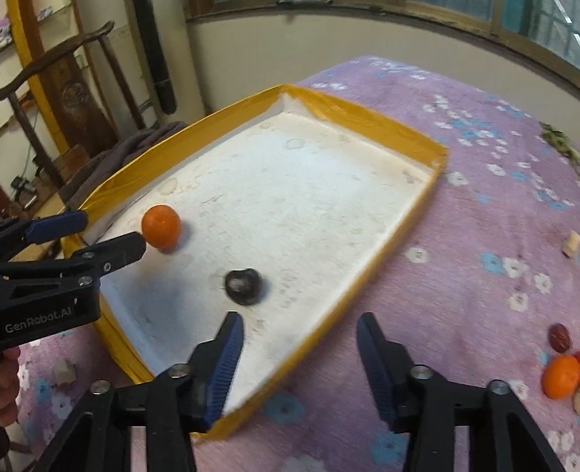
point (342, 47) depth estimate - 113cm
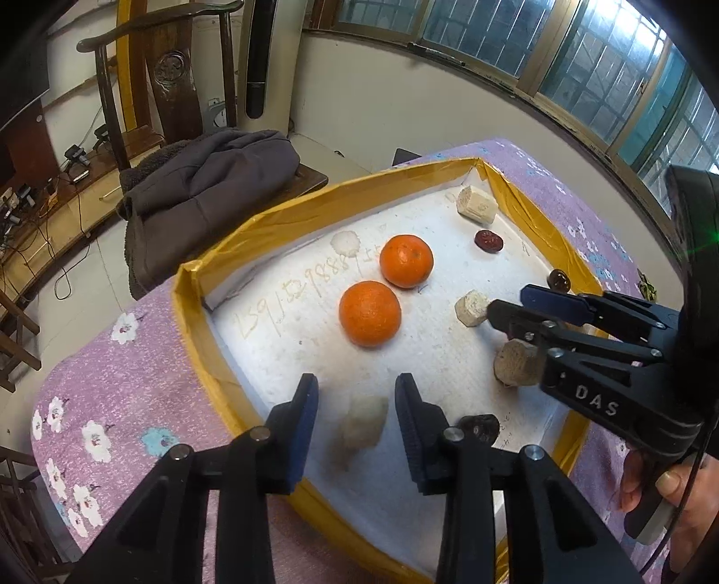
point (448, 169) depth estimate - 24cm
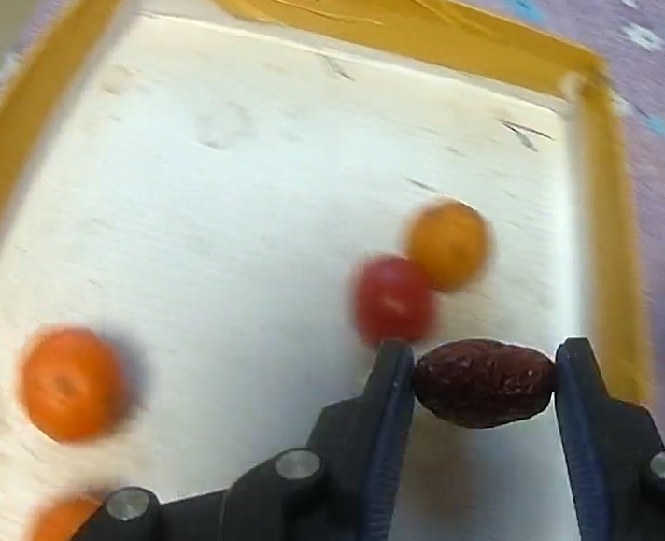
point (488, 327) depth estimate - 20cm
